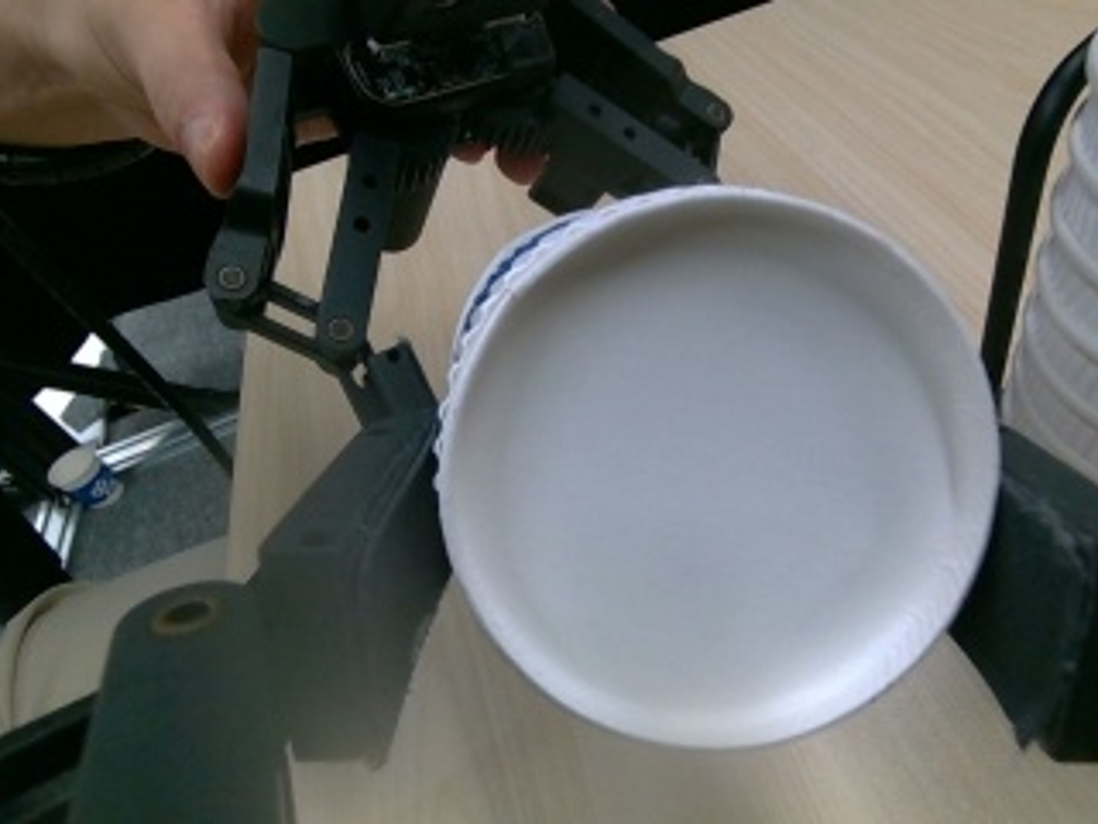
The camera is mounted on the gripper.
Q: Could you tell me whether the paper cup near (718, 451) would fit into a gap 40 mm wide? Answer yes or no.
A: no
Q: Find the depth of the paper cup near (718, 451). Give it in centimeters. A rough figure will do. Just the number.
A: 8
